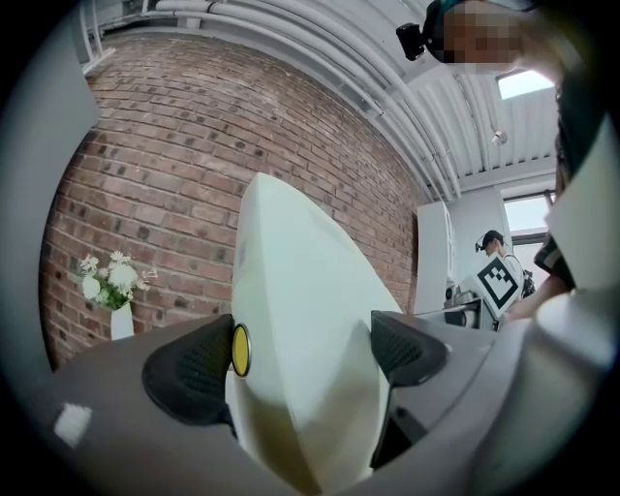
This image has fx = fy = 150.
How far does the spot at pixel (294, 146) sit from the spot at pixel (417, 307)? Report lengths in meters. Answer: Straight line: 1.447 meters.
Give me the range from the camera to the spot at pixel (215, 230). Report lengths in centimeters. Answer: I'd estimate 42.2 centimeters.
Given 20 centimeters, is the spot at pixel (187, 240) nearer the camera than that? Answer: no
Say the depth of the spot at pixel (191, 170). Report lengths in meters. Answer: Roughly 0.382 meters from the viewpoint.
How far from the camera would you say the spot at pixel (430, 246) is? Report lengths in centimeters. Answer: Looks like 103.3 centimeters.
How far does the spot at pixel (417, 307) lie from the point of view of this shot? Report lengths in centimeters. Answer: Roughly 100.7 centimeters.
